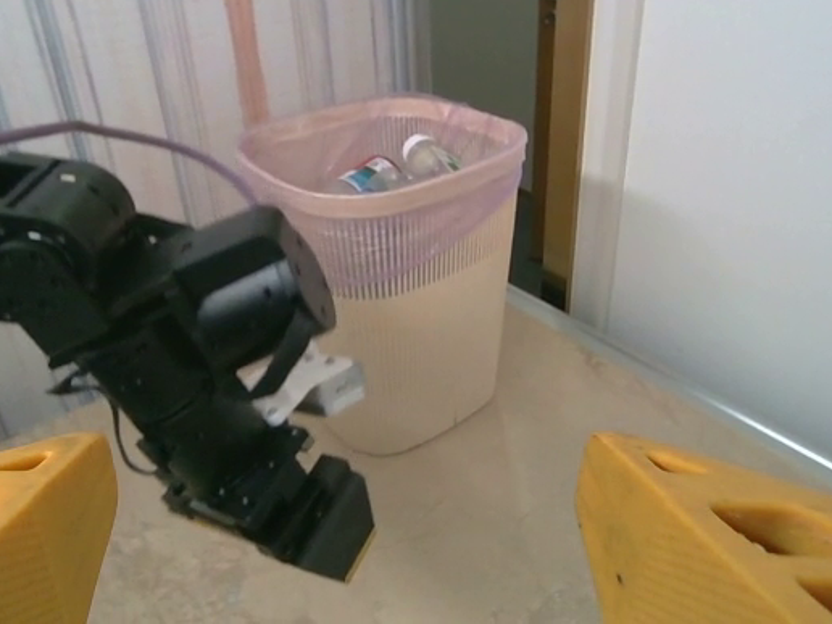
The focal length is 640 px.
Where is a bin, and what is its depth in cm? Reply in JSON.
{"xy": [415, 257], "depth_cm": 53.6}
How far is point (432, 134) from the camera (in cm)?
71.5
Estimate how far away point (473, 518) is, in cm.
57.3
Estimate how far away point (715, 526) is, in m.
0.065
